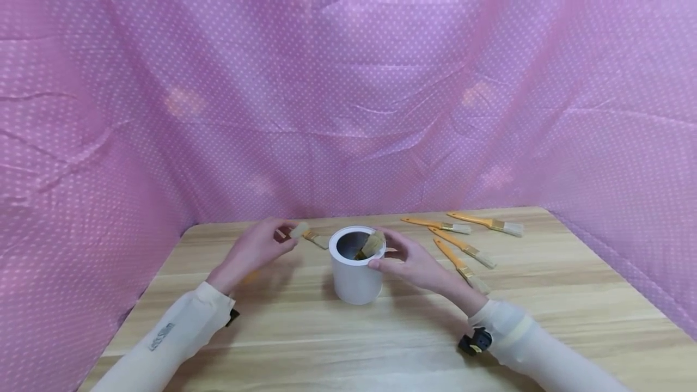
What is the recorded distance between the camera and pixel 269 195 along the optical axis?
678 millimetres

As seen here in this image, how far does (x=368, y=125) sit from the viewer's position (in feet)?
1.764

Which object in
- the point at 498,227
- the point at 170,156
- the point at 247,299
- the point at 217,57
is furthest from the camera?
the point at 498,227

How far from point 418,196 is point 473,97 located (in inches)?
11.35

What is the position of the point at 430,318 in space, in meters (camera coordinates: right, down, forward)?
(0.144, 0.252, 0.486)

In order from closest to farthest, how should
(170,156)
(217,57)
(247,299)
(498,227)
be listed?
1. (217,57)
2. (247,299)
3. (170,156)
4. (498,227)

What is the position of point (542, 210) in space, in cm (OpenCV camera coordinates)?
(53.0, 4.3, 73.4)

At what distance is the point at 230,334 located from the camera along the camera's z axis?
463 mm

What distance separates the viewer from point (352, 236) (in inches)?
19.20

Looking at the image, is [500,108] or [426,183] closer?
[500,108]

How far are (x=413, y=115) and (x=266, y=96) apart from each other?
11.55 inches

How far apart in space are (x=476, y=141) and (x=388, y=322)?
46.8 centimetres

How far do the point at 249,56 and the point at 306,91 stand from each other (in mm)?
114

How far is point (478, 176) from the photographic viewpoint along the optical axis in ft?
2.224

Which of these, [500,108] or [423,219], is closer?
[500,108]

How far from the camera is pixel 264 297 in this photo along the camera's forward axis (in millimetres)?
526

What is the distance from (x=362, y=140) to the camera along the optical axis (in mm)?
561

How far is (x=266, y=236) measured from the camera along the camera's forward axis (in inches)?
16.99

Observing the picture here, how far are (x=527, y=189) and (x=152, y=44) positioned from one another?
90.7cm

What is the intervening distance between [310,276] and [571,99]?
0.702 metres

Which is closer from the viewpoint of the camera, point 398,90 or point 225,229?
point 398,90

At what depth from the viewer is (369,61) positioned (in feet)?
1.511

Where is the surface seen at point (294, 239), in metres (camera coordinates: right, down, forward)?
(-0.111, 0.090, 0.492)
